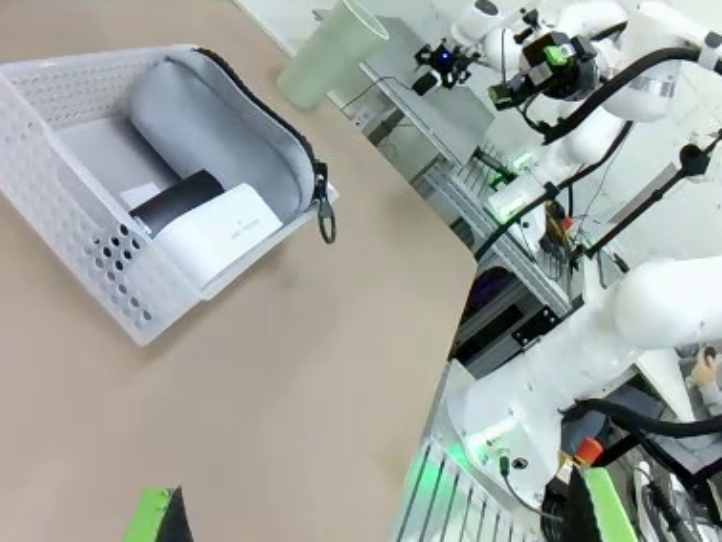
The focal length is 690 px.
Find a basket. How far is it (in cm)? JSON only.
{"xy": [58, 144], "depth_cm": 41.8}
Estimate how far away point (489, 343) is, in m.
2.22
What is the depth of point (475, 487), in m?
0.91
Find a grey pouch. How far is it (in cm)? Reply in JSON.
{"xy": [194, 110], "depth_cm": 61.1}
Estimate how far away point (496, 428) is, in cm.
91.7
